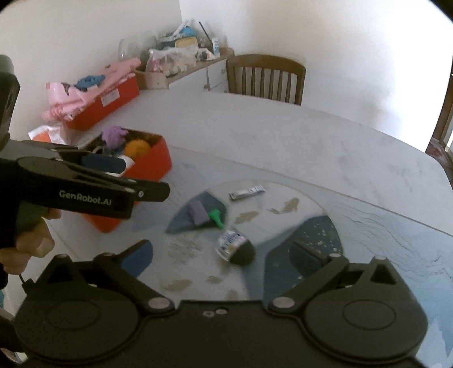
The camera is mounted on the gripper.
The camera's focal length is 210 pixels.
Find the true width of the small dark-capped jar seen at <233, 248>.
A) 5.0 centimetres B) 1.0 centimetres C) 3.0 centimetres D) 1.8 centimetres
A)
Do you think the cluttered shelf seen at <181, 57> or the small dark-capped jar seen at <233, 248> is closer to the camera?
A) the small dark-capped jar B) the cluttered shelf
A)
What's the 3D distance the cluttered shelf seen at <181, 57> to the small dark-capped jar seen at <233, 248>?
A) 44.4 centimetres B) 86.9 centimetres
B)
